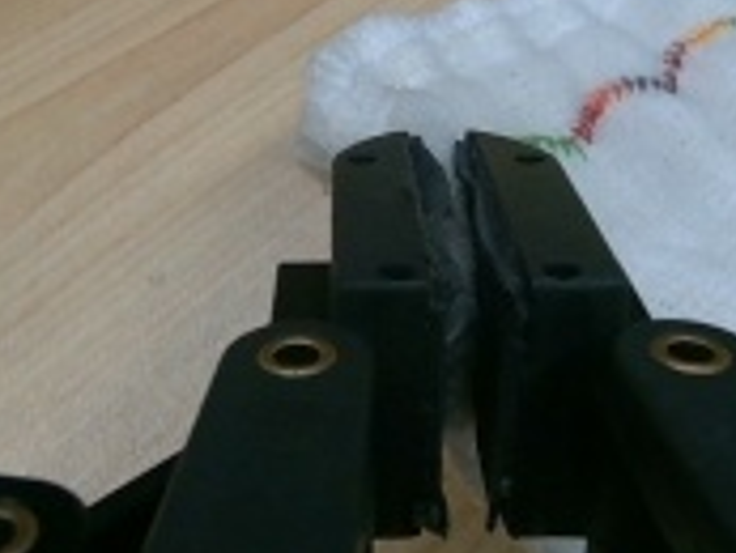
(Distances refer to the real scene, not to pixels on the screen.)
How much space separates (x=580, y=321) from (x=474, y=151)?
3.7 cm

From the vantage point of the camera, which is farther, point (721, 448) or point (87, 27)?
point (87, 27)

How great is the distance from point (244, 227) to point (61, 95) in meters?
0.044

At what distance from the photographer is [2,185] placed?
0.504ft

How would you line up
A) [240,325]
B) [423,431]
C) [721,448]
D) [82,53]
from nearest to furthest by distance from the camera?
[721,448]
[423,431]
[240,325]
[82,53]

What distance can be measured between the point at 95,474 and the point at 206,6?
9.1 centimetres

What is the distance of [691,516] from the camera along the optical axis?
0.212 ft

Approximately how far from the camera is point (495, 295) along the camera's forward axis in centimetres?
9.1

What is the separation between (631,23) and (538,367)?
0.110m

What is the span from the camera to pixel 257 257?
149mm

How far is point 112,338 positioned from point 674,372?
92 mm

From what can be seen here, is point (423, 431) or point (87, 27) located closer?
point (423, 431)

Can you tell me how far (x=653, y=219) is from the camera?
149 millimetres

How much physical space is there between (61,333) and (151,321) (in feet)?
0.044

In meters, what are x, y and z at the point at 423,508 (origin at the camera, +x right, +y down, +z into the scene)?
(0.005, 0.022, 0.089)

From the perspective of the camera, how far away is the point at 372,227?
94 millimetres

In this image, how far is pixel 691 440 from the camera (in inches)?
2.65

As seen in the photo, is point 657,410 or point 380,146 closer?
point 657,410

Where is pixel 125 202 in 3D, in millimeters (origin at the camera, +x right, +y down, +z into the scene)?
(-40, -12, 153)

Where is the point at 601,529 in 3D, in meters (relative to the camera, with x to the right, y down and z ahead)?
(0.021, 0.023, 0.085)

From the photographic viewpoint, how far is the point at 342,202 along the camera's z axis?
0.099 m

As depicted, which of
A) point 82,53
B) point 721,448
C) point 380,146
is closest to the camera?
point 721,448

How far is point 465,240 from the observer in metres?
0.103
